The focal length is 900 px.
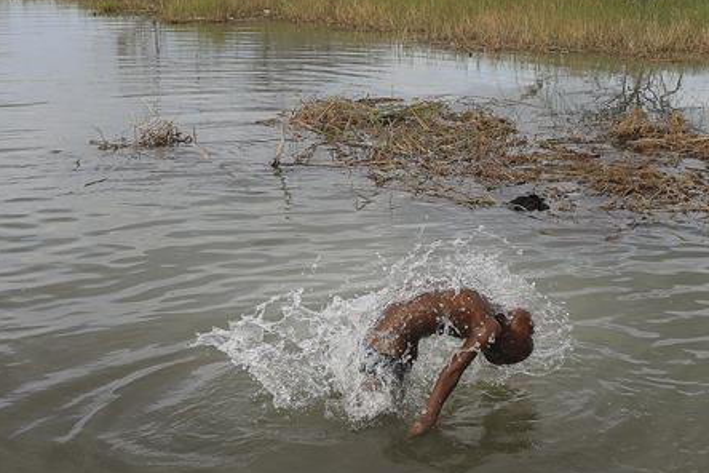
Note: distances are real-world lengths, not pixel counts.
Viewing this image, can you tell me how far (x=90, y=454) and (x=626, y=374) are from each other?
115 inches

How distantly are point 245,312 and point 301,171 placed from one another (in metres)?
3.98

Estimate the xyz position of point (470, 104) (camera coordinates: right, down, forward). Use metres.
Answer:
(1.74, -1.98, 13.30)

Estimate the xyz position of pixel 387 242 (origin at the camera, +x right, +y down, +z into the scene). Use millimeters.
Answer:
(281, 41, 7566)

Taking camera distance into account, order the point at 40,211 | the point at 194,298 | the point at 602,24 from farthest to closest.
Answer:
the point at 602,24 → the point at 40,211 → the point at 194,298

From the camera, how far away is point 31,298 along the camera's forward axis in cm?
634

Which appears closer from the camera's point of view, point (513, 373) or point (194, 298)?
point (513, 373)

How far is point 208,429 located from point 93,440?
0.55 m

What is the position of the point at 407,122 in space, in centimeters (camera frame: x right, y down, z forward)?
(70, -150, 1165)

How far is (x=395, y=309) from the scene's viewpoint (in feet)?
15.4

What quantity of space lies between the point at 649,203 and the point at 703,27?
12.3 metres

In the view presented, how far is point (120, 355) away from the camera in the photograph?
5.48 metres

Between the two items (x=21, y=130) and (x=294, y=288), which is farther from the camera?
(x=21, y=130)

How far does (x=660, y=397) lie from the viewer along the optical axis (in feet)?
16.1

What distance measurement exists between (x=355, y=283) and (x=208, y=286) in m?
1.05

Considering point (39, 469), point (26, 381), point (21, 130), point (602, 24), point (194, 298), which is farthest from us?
point (602, 24)

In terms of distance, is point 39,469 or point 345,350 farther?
point 345,350

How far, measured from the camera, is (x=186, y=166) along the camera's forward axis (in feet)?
32.8

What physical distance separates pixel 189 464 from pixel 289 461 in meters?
0.47

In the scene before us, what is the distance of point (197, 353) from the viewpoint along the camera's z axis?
548 centimetres

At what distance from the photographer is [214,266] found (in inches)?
275

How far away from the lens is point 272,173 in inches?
384

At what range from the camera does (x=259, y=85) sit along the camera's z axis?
50.0 ft
